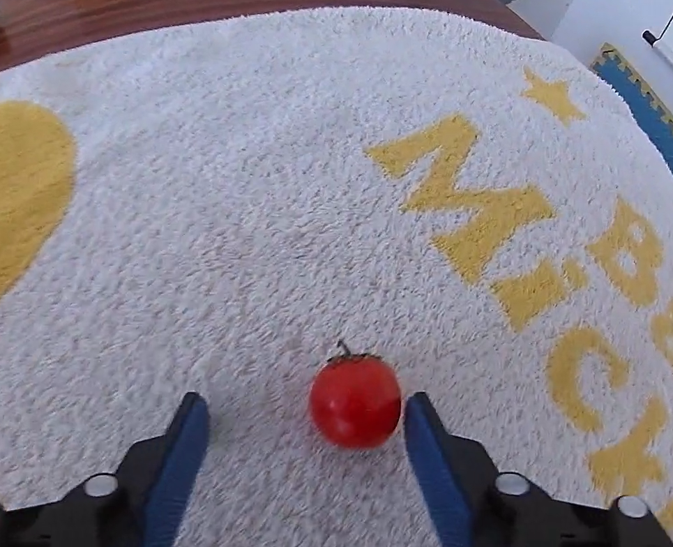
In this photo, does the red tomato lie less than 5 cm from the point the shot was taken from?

no

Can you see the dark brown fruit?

no

